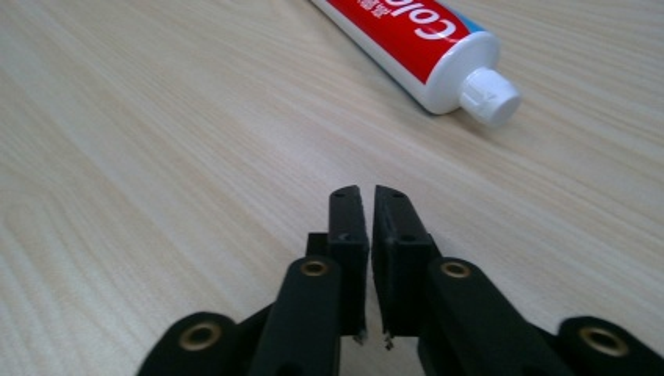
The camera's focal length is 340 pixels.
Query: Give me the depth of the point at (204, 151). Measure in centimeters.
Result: 15.5
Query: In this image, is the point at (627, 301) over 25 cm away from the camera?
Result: no
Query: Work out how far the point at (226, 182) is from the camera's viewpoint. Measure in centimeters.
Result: 14.6
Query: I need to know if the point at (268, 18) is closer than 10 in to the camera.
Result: yes
